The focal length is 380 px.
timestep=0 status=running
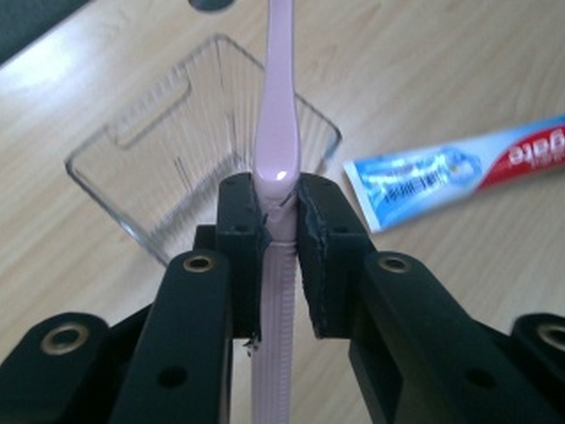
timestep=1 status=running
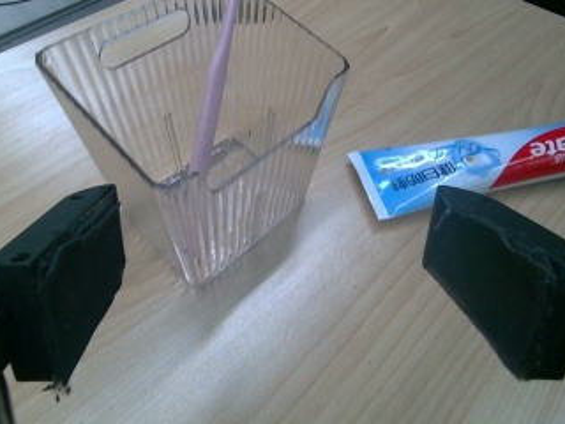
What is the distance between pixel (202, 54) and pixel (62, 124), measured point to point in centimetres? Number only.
14.4
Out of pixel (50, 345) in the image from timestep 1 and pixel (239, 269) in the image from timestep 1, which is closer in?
pixel (50, 345) in the image from timestep 1
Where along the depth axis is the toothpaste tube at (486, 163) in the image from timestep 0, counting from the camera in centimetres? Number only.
28.7
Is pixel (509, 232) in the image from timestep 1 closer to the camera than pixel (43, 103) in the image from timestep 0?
Yes.
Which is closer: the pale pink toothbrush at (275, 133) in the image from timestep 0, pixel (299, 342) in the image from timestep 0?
pale pink toothbrush at (275, 133) in the image from timestep 0
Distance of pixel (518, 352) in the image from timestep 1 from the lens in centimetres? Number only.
7.3
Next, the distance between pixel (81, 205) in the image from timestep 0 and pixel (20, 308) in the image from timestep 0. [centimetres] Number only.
8.5
